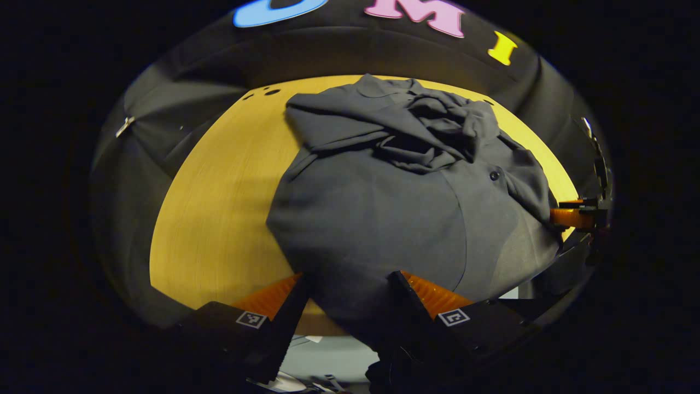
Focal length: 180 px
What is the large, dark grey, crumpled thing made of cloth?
It is a garment with a button on it.
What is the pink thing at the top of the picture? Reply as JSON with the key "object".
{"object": "letter M"}
Which is farther from the spot the photo was taken from, the table at (219, 219) or point (211, 256)?
the table at (219, 219)
So how far away from us is the garment at (372, 219) in this picture?
0.164 meters
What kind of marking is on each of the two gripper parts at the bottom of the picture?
a black and white square marker
How far from the camera would you say point (318, 290) is?
0.130 meters
